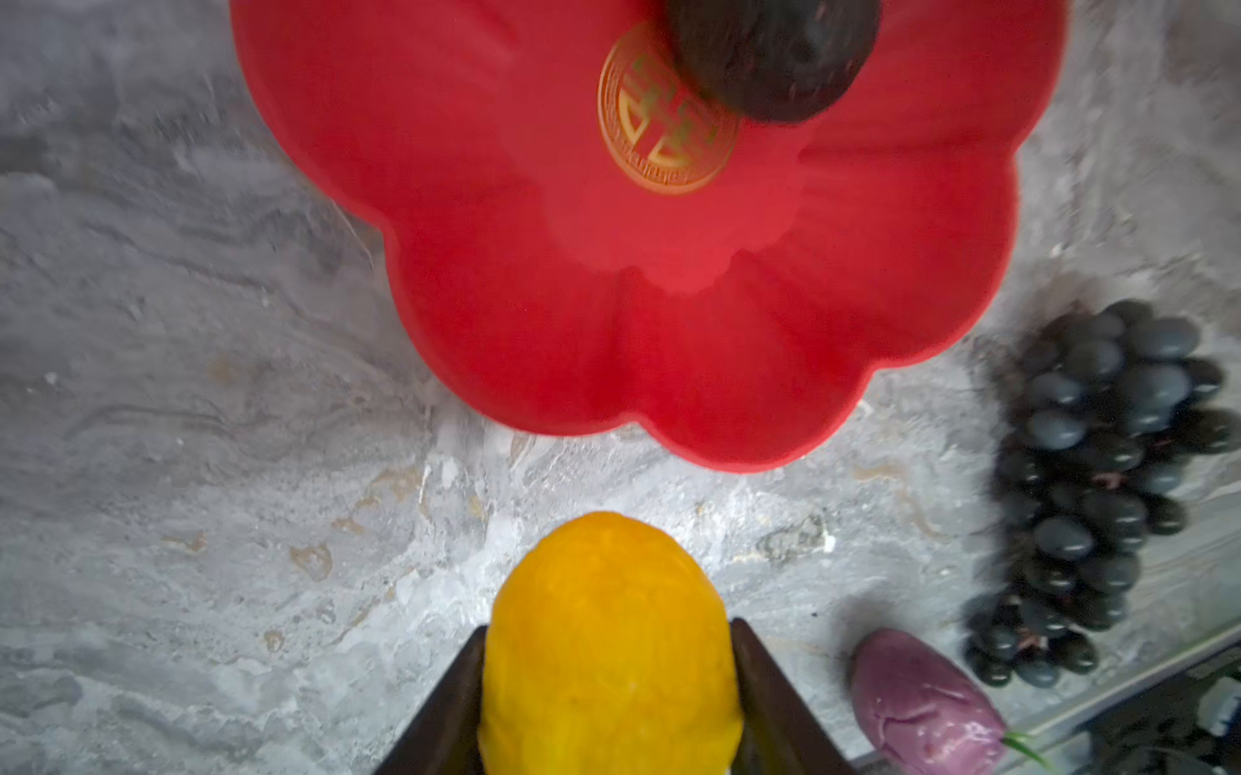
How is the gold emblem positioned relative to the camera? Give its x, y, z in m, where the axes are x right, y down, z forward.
(0.025, -0.100, 0.177)
